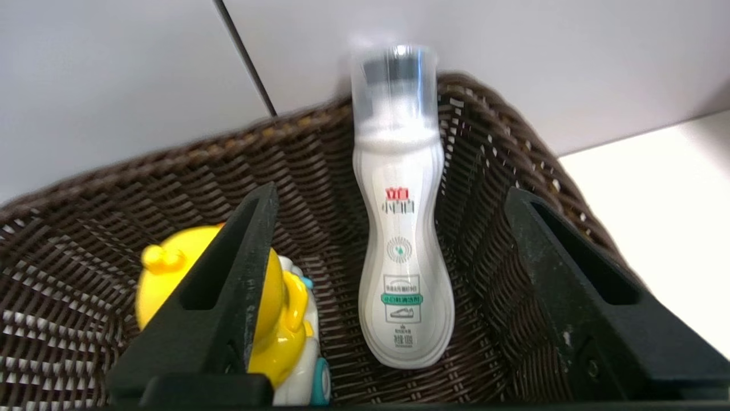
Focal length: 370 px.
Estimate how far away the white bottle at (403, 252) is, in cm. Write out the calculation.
Physical size ≈ 15.2 cm
Opposite edges: (396, 46), (408, 368)
Apparent size = √((408 − 396)² + (368 − 46)²) = 322 px
Depth = focal length × physical size / apparent size = 370 × 15.2 / 322 = 17.5 cm
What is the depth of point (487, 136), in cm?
18.1
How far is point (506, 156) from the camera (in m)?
0.171
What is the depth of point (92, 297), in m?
0.237
